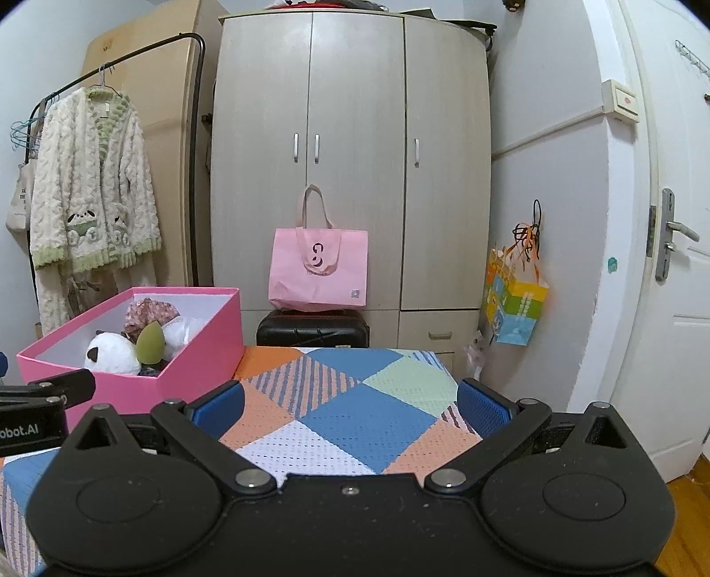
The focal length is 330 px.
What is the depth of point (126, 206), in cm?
99.9
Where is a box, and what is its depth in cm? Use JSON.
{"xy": [208, 361], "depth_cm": 34.2}
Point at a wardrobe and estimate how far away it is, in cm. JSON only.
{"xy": [371, 107], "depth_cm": 102.4}
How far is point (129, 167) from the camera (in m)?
0.943
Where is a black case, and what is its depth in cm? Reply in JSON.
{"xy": [282, 327], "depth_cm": 102.3}
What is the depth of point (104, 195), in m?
0.857
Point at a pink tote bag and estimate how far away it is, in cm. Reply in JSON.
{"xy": [319, 267], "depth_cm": 106.1}
